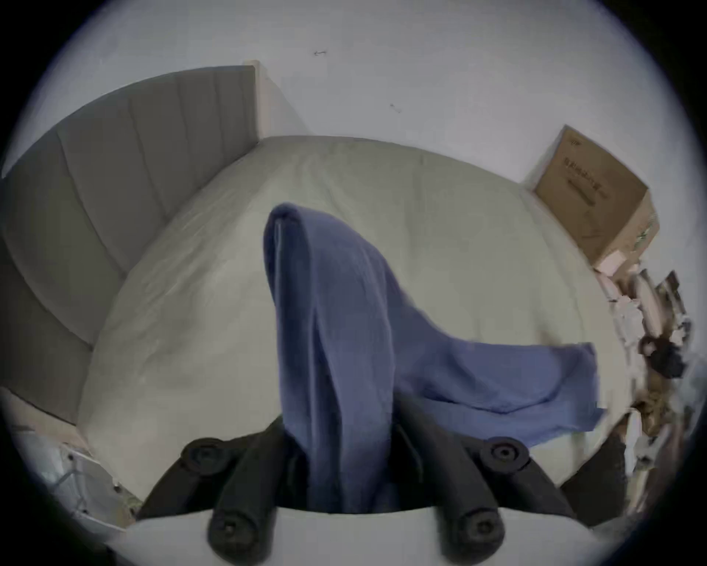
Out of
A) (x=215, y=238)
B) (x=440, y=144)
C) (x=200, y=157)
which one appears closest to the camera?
(x=215, y=238)

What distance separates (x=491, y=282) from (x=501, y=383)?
0.640ft

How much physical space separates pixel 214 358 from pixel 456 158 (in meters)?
1.133

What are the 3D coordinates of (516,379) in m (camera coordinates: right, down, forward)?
(0.237, 0.140, 0.224)

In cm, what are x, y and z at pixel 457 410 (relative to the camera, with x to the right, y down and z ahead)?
(12.2, 14.8, 19.7)

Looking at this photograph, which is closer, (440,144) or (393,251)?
(393,251)

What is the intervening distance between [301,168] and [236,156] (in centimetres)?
30.3

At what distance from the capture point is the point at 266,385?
20.1cm

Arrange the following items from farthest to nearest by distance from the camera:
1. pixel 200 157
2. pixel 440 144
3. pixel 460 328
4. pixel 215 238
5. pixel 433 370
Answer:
1. pixel 440 144
2. pixel 200 157
3. pixel 215 238
4. pixel 460 328
5. pixel 433 370

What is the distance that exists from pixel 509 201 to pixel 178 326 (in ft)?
3.353

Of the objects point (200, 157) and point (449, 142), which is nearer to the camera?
point (200, 157)

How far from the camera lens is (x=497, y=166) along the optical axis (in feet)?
2.617

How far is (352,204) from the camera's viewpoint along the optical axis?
421 mm

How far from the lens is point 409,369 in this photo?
0.229 metres

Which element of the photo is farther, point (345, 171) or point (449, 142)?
point (449, 142)

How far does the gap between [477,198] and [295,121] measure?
31.54 inches

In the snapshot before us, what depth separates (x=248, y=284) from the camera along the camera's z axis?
275mm

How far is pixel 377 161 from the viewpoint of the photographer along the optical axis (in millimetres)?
605

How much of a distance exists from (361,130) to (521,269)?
2.684ft

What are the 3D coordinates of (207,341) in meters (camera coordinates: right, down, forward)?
(-0.185, 0.072, 0.217)

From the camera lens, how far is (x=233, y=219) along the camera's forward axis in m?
0.357

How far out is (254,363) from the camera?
214 millimetres

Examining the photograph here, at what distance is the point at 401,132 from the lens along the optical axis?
750 mm
